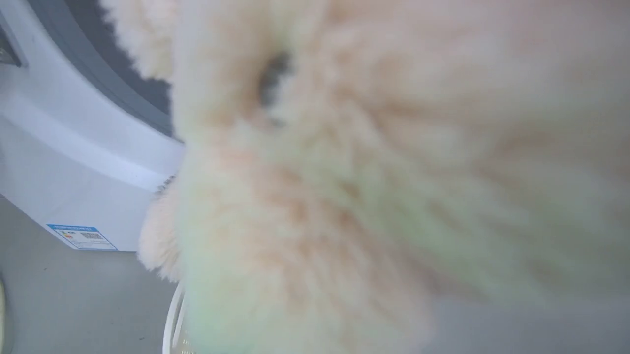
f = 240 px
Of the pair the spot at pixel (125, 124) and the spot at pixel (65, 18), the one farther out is the spot at pixel (125, 124).
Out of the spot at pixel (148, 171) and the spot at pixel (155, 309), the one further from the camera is the spot at pixel (155, 309).
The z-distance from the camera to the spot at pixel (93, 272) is 16.9 in.
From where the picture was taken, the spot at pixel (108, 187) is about 11.5 in away.
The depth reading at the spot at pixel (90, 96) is 8.4 in.
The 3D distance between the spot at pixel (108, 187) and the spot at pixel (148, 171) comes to 2.4 in.
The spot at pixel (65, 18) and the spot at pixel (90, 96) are 2.7 in apart.
